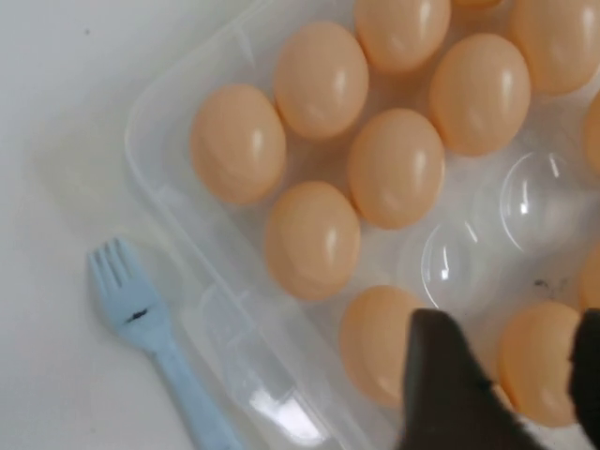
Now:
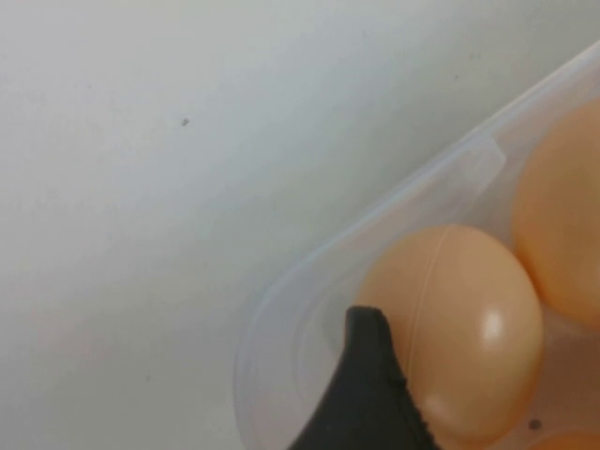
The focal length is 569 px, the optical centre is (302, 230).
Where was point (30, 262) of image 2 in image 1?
[4, 124]
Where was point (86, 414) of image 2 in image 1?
[55, 217]
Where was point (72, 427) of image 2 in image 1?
[46, 225]
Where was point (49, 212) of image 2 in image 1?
[14, 90]
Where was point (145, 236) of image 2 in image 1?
[83, 103]
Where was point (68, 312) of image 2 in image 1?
[35, 155]
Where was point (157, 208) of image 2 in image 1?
[89, 85]
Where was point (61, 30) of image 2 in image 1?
out of view
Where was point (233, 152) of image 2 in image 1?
[138, 46]
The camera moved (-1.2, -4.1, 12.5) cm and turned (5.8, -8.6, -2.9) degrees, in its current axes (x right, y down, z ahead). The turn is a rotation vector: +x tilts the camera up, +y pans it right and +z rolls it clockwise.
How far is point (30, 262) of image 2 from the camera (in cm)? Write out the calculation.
Same point in image 1: (4, 124)
Lens distortion: small
Without the rotation = (4, 124) rotated by (-5.8, 8.6, 2.9) degrees = (113, 176)
Shift in y = 176 - 262 = -86 px
Pixels from centre = 176 - 230 = -54 px
Depth = (focal length * move down - pixels from centre * move ahead) / shift = (569 * (-4.1) - (-54) * 12.5) / (-86) = (-2332.9 - (-675)) / (-86) = -1657.9 / (-86) = 19.3 cm
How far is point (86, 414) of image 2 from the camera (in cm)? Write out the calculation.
Same point in image 1: (55, 217)
Lens distortion: small
Without the rotation = (55, 217) rotated by (-5.8, 8.6, 2.9) degrees = (150, 264)
Shift in y = 264 - 414 = -150 px
Pixels from centre = 264 - 230 = 34 px
Depth = (focal length * move down - pixels from centre * move ahead) / shift = (569 * (-4.1) - 34 * 12.5) / (-150) = (-2332.9 - 425) / (-150) = -2757.9 / (-150) = 18.4 cm
